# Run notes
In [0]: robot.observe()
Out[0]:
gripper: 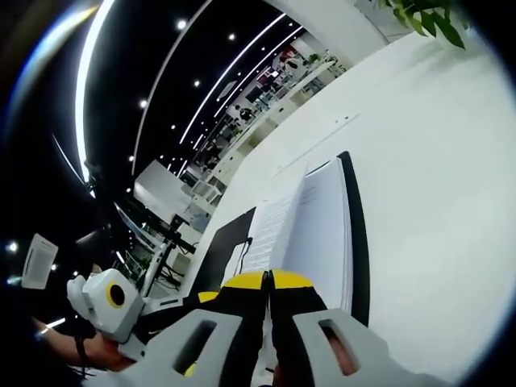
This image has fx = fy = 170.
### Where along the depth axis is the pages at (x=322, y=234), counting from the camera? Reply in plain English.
The estimated depth of the pages at (x=322, y=234) from the camera is 18.8cm.

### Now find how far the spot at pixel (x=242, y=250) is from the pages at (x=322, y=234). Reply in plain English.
The actual distance between the pages at (x=322, y=234) and the spot at pixel (x=242, y=250) is close to 18.6cm.

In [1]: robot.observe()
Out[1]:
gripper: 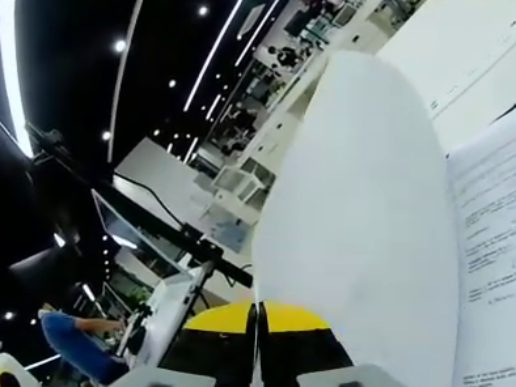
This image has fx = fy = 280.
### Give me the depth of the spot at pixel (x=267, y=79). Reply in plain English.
The spot at pixel (x=267, y=79) is at a depth of 516.7cm.

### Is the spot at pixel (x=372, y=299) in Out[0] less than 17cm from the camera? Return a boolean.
true

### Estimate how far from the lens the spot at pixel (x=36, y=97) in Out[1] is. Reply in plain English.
The estimated depth of the spot at pixel (x=36, y=97) in Out[1] from the camera is 209.2cm.

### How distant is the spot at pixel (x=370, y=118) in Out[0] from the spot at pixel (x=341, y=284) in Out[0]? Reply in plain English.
In the real scene, the spot at pixel (x=341, y=284) in Out[0] and the spot at pixel (x=370, y=118) in Out[0] are separated by 30.0cm, point to point.

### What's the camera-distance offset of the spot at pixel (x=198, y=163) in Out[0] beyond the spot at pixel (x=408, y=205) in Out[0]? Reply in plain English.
The extra depth of the spot at pixel (x=198, y=163) in Out[0] over the spot at pixel (x=408, y=205) in Out[0] is 488.7cm.

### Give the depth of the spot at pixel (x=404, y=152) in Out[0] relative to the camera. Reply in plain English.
The range from the camera to the spot at pixel (x=404, y=152) in Out[0] is 15.6cm.

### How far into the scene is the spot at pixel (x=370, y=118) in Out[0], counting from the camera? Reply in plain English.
The spot at pixel (x=370, y=118) in Out[0] is at a depth of 25.9cm.

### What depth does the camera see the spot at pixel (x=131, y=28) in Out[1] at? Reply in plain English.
From where the picture was taken, the spot at pixel (x=131, y=28) in Out[1] is about 236.1cm away.

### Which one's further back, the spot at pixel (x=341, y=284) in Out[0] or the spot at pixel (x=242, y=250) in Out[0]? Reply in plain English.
When the spot at pixel (x=341, y=284) in Out[0] and the spot at pixel (x=242, y=250) in Out[0] are compared by camera distance, the farther is the spot at pixel (x=242, y=250) in Out[0].

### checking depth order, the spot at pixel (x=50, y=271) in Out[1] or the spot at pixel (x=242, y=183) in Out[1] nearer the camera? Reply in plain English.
For the spot at pixel (x=50, y=271) in Out[1] versus the spot at pixel (x=242, y=183) in Out[1], closer to the camera is the spot at pixel (x=50, y=271) in Out[1].

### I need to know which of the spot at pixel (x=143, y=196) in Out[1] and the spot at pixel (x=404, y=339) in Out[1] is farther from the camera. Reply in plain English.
Of the pair the spot at pixel (x=143, y=196) in Out[1] and the spot at pixel (x=404, y=339) in Out[1], the one farther out is the spot at pixel (x=143, y=196) in Out[1].

